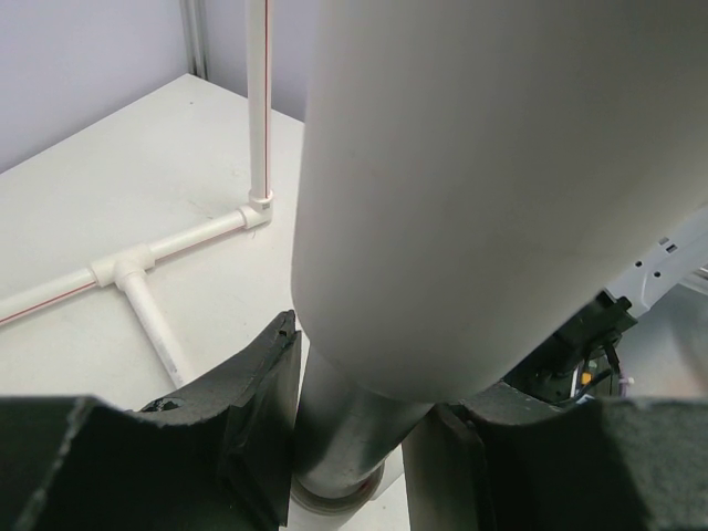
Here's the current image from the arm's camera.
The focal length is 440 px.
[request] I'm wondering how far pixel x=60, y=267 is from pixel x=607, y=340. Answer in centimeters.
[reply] 62.1 centimeters
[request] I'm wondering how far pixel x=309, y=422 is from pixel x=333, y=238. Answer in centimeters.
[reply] 6.2 centimeters
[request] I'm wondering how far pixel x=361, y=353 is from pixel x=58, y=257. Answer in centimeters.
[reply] 58.1 centimeters
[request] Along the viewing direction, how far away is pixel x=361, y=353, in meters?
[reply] 0.076 meters
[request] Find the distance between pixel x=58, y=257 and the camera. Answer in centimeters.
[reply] 52.6 centimeters
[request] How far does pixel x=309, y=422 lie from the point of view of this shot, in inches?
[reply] 4.4 inches
